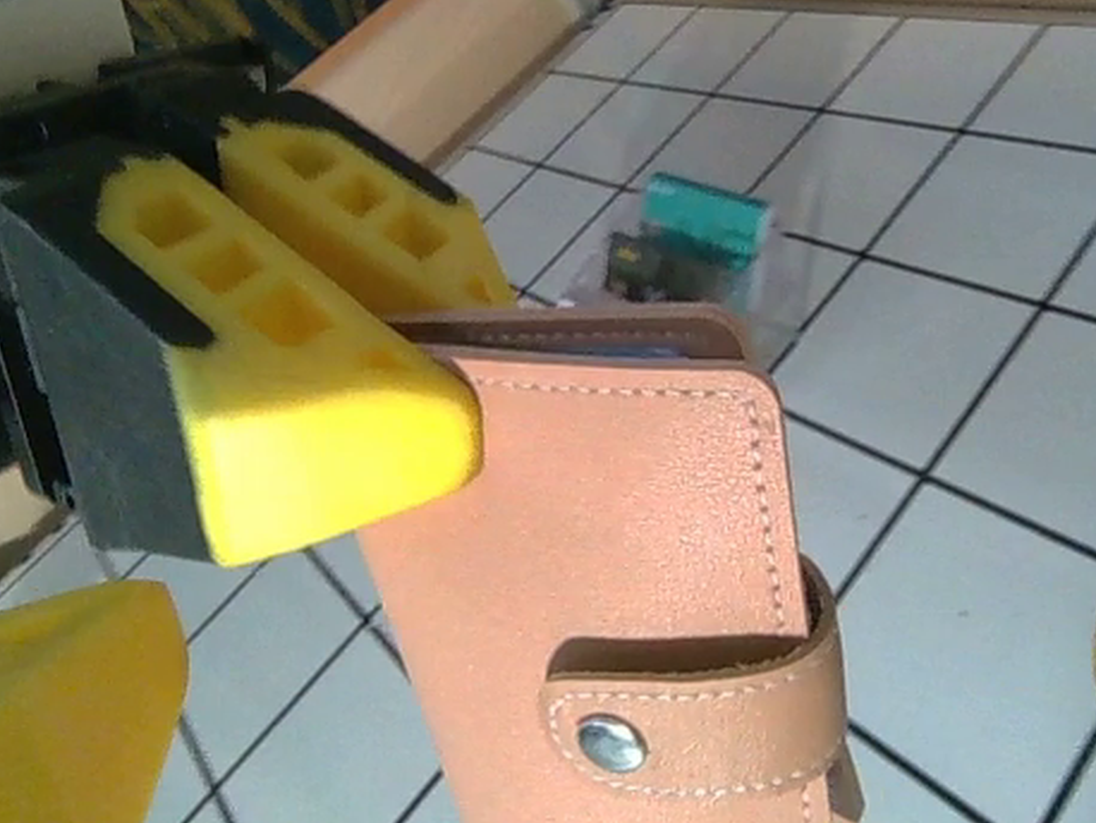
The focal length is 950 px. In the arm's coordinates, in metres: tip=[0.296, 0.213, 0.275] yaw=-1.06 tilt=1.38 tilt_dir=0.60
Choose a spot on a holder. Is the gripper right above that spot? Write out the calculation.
Holder: pixel (613, 506)
Going straight down, the gripper lands at: (790, 814)
Gap right in the image ≈ -0.008 m
Gap up in the image ≈ 0.026 m
Image right, in the arm's axes = (cos(yaw), sin(yaw)) = (cos(-1.06), sin(-1.06)) = (0.489, -0.872)
Image up, in the arm's axes = (-sin(yaw), cos(yaw)) = (0.872, 0.489)
Move = gap right × image right + gap up × image up = -0.008 × (0.489, -0.872) + 0.026 × (0.872, 0.489) = (0.019, 0.020) m
New position = tip + move = (0.296, 0.213) + (0.019, 0.020) = (0.315, 0.233) m
Distance to move = √(0.019² + 0.020²) = 0.028 m
Lined up (within 0.02 m)? 0.028 ≥ 0.02, so no
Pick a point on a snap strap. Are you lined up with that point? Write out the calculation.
Snap strap: pixel (685, 685)
Going straight down, the gripper lands at: (790, 814)
Gap right in the image ≈ -0.007 m
Gap up in the image ≈ 0.011 m
Image right, in the arm's axes = (cos(yaw), sin(yaw)) = (cos(-1.06), sin(-1.06)) = (0.489, -0.872)
Image up, in the arm's axes = (-sin(yaw), cos(yaw)) = (0.872, 0.489)
Move = gap right × image right + gap up × image up = -0.007 × (0.489, -0.872) + 0.011 × (0.872, 0.489) = (0.006, 0.011) m
New position = tip + move = (0.296, 0.213) + (0.006, 0.011) = (0.302, 0.224) m
Distance to move = √(0.006² + 0.011²) = 0.013 m
Lined up (within 0.02 m)? 0.013 < 0.02, so yes
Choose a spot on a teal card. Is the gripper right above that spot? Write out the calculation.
Teal card: pixel (704, 209)
Going straight down, the gripper lands at: (790, 814)
Gap right in the image ≈ -0.038 m
Gap up in the image ≈ 0.340 m
Image right, in the arm's axes = (cos(yaw), sin(yaw)) = (cos(-1.06), sin(-1.06)) = (0.489, -0.872)
Image up, in the arm's axes = (-sin(yaw), cos(yaw)) = (0.872, 0.489)
Move = gap right × image right + gap up × image up = -0.038 × (0.489, -0.872) + 0.340 × (0.872, 0.489) = (0.278, 0.199) m
New position = tip + move = (0.296, 0.213) + (0.278, 0.199) = (0.574, 0.412) m
Distance to move = √(0.278² + 0.199²) = 0.342 m
Lined up (within 0.02 m)? 0.342 ≥ 0.02, so no
